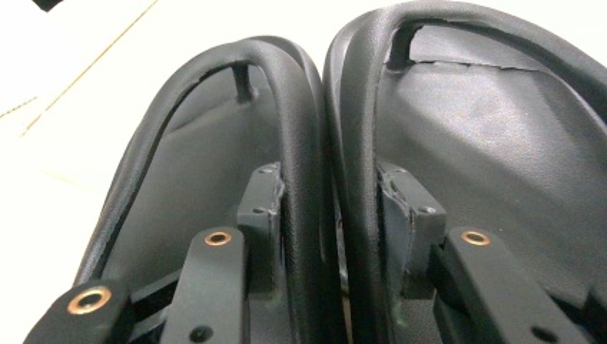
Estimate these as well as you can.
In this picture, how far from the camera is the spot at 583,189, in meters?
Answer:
0.133 m.
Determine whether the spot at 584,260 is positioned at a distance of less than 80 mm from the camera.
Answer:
No.
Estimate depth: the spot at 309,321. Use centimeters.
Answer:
8.1 cm.
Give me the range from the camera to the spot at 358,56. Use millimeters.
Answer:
118 mm.
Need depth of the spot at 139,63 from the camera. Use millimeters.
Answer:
269 mm.
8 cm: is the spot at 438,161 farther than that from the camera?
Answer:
Yes.
